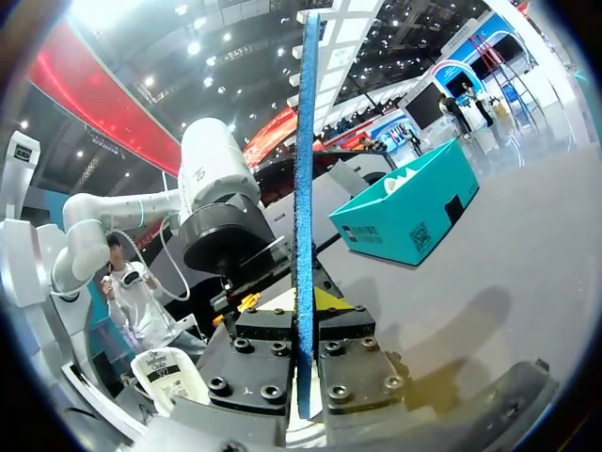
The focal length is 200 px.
What's the depth to pixel (x=340, y=56)?
a: 15.61m
b: 10.85m
c: 5.24m
d: 7.54m
Answer: c
Find the depth of pixel (x=338, y=84).
a: 3.53m
b: 6.27m
c: 11.14m
Answer: b
Report the depth value at pixel (x=223, y=275).
a: 0.19m
b: 0.30m
Answer: a
Give an estimate of the distance between pixel (x=338, y=84) and pixel (x=340, y=144).
a: 2.43m
b: 1.31m
Answer: a
How far into the scene is pixel (x=340, y=144), counting from the camera?
a: 16.13m
b: 10.59m
c: 4.57m
d: 6.95m
Answer: d
What distance is pixel (x=315, y=332) from the camera at?
a: 0.08m
b: 0.04m
Answer: a
For this photo, is pixel (x=170, y=282) or pixel (x=241, y=117) closer to the camera?
a: pixel (x=241, y=117)
b: pixel (x=170, y=282)
Answer: b
